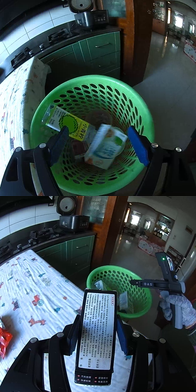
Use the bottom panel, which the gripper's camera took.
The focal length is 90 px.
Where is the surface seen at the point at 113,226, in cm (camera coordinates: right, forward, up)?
(17.0, 83.3, 76.3)

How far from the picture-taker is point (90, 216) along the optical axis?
872 millimetres

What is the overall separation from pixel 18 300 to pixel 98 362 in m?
0.285

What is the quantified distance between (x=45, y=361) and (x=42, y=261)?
395 millimetres

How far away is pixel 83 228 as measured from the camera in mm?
770

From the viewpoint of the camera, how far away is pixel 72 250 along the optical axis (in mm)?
810

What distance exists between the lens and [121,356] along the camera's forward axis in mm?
173

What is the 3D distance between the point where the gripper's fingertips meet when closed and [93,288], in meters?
0.208

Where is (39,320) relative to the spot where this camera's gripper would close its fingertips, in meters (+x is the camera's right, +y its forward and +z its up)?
(-0.148, 0.062, -0.034)

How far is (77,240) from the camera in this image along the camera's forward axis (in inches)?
30.19

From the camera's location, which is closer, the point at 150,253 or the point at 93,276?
the point at 93,276

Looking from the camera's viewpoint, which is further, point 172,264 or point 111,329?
point 172,264

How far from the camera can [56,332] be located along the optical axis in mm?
187

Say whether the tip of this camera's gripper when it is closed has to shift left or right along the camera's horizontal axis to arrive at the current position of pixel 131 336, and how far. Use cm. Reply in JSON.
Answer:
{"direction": "right", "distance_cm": 2.9}

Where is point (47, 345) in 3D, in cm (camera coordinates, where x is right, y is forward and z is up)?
(-4.5, 6.5, -4.6)

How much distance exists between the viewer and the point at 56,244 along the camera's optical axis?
632 millimetres

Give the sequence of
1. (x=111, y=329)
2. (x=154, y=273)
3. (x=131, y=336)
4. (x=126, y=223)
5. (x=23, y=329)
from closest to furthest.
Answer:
(x=131, y=336)
(x=111, y=329)
(x=23, y=329)
(x=154, y=273)
(x=126, y=223)

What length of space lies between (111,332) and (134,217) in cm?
605.1

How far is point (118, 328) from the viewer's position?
0.308 ft

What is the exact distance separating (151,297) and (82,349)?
34.7 centimetres

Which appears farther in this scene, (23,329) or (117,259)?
(117,259)

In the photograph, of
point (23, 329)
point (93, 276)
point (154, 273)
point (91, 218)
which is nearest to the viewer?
point (23, 329)

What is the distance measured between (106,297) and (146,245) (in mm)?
3893

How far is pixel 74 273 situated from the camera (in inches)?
41.61

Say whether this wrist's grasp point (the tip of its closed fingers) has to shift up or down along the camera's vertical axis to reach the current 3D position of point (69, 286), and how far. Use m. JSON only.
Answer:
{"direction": "up", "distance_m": 0.058}

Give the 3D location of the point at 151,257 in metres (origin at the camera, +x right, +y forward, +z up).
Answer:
(2.016, 2.917, 1.396)

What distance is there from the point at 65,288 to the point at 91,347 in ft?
0.737
